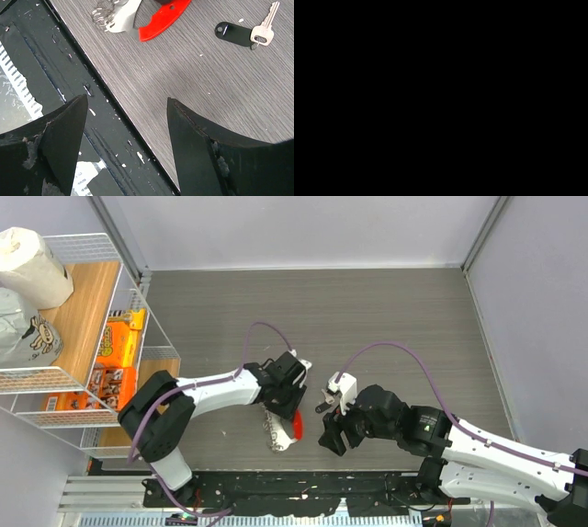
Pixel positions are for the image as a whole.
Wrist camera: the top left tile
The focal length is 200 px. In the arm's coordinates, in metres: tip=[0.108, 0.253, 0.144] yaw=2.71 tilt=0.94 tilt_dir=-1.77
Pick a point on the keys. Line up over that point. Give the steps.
Keys: at (263, 28)
Where the gripper would land: (156, 94)
Error right in the picture ≈ 0.126 m
Error up in the picture ≈ 0.079 m
Picture right, in the arm's axes = (cos(yaw), sin(yaw)) = (cos(2.71), sin(2.71)) = (-0.908, 0.418)
Picture up, in the arm's axes = (-sin(yaw), cos(yaw)) = (-0.418, -0.908)
Move = error right × picture right + error up × picture up = 0.126 × (-0.908, 0.418) + 0.079 × (-0.418, -0.908) = (-0.147, -0.019) m
Target = tip + move = (0.108, 0.253) + (-0.147, -0.019) = (-0.039, 0.234) m
Length of the move = √((-0.147)² + (-0.019)²) = 0.148 m
Lined up to begin with (within 0.02 m)? 0.148 ≥ 0.02, so no
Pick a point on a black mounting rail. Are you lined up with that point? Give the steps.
Black mounting rail: at (67, 83)
Where the gripper would land: (156, 94)
Error right in the picture ≈ -0.136 m
Error up in the picture ≈ 0.014 m
Picture right, in the arm's axes = (cos(yaw), sin(yaw)) = (cos(2.71), sin(2.71)) = (-0.908, 0.418)
Picture up, in the arm's axes = (-sin(yaw), cos(yaw)) = (-0.418, -0.908)
Move = error right × picture right + error up × picture up = -0.136 × (-0.908, 0.418) + 0.014 × (-0.418, -0.908) = (0.118, -0.070) m
Target = tip + move = (0.108, 0.253) + (0.118, -0.070) = (0.226, 0.183) m
Length of the move = √(0.118² + (-0.070)²) = 0.137 m
Lined up (within 0.02 m)? 0.137 ≥ 0.02, so no
